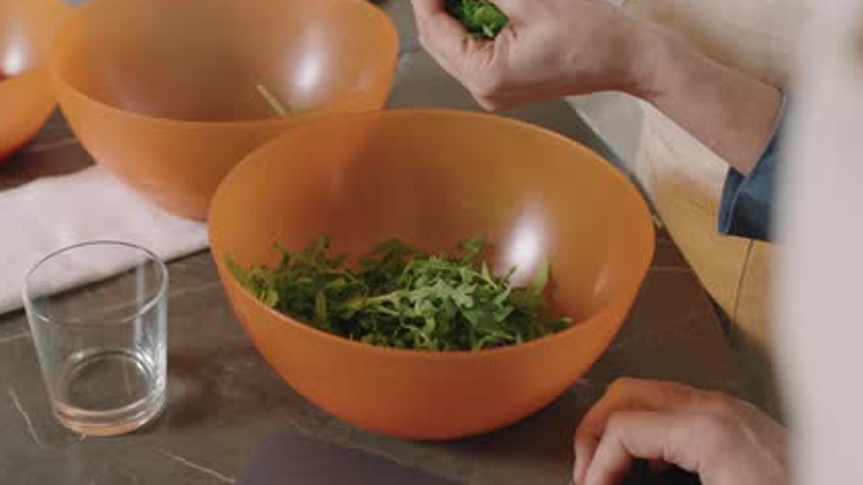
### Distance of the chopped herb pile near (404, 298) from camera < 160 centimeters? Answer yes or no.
yes

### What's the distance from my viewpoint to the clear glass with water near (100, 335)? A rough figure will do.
about 84 centimeters

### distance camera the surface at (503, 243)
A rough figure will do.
about 94 centimeters

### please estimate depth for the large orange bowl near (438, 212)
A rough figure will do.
about 96 centimeters

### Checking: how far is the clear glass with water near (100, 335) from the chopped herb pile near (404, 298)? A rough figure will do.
about 16 centimeters

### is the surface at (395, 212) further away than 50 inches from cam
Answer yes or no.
no

